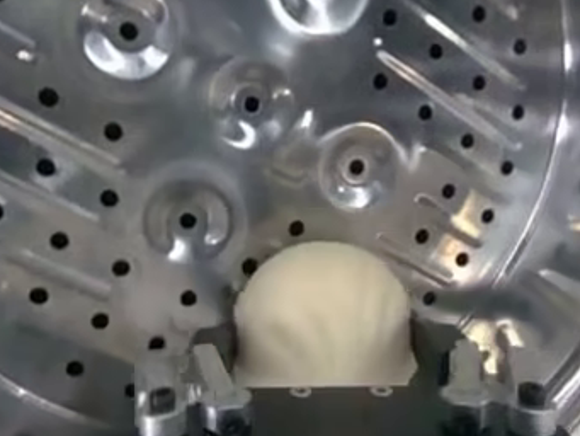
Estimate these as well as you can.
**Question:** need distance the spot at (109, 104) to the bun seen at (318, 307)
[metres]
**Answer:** 0.106

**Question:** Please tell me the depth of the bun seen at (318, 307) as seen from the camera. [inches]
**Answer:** 8.4

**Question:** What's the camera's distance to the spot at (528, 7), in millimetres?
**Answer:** 222

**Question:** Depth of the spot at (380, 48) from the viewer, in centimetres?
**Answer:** 21.5

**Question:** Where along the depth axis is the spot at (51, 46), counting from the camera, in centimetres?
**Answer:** 18.9

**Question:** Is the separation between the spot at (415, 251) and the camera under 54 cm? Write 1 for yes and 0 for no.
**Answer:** 1

